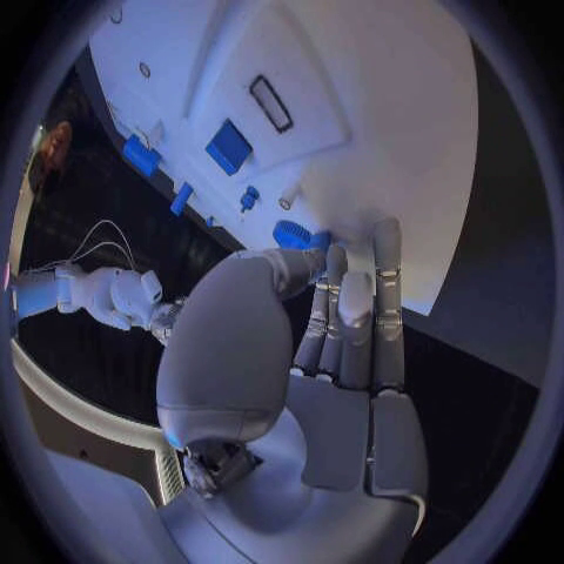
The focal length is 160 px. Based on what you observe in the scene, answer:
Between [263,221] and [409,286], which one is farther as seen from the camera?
[263,221]

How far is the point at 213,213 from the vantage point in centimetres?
23.8

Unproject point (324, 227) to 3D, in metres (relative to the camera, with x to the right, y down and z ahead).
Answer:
(0.035, -0.038, 0.131)

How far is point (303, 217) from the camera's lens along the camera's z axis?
13.7 cm

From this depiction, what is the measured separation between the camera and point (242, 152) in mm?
81

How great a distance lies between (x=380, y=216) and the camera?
8.5cm

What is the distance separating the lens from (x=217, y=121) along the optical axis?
0.076m

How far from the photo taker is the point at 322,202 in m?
0.107

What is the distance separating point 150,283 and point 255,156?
308 millimetres

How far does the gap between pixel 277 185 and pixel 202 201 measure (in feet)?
0.516

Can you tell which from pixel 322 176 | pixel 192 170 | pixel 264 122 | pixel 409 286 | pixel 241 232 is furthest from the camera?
pixel 241 232

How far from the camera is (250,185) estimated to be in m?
0.137

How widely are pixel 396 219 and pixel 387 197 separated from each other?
0.050 feet

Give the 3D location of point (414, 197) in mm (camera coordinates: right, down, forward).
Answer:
(67, -35, 60)

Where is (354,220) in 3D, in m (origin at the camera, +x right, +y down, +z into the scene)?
(0.050, -0.035, 0.103)

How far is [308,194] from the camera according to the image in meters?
0.108

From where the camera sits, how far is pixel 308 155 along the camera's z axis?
0.260ft

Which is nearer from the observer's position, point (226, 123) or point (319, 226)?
point (226, 123)

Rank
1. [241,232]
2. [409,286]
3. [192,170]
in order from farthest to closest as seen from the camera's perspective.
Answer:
1. [241,232]
2. [192,170]
3. [409,286]

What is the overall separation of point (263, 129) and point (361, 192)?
0.061m

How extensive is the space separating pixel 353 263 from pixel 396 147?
11.0 cm

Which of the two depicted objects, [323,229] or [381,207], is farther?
[323,229]

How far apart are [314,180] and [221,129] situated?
0.205ft
